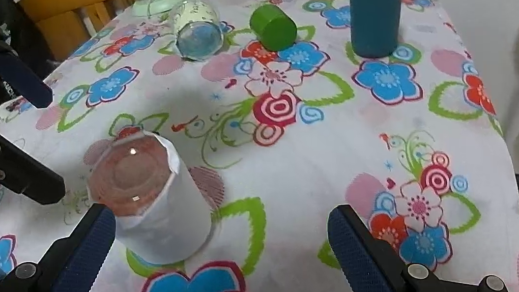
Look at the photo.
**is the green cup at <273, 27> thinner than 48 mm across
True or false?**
False.

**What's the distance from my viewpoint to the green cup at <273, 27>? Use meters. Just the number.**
0.356

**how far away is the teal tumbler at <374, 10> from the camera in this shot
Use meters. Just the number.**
0.278

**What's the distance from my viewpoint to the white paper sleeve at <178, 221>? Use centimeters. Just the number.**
17.6

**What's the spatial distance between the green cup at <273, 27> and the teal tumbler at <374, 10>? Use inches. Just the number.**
5.0

